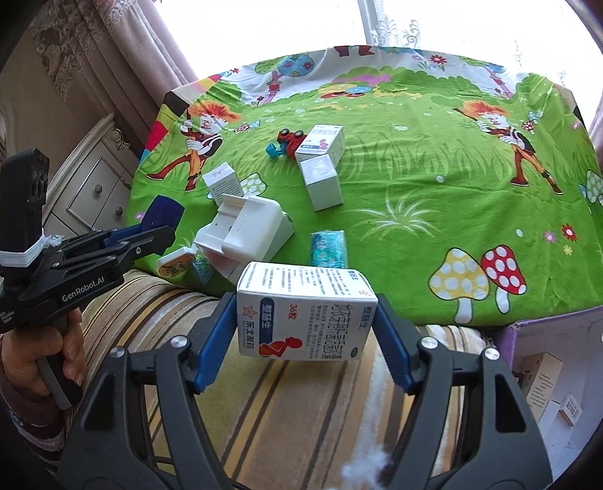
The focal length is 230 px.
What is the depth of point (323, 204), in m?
0.259
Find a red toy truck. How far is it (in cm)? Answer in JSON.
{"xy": [290, 141], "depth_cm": 31.5}
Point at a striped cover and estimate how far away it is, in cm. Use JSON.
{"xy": [286, 414], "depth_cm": 10.0}
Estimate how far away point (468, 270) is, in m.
0.182
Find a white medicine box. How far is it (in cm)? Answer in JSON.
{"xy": [305, 311], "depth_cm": 10.2}
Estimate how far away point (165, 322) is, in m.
0.174
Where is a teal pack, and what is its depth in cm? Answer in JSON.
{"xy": [327, 248], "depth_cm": 20.5}
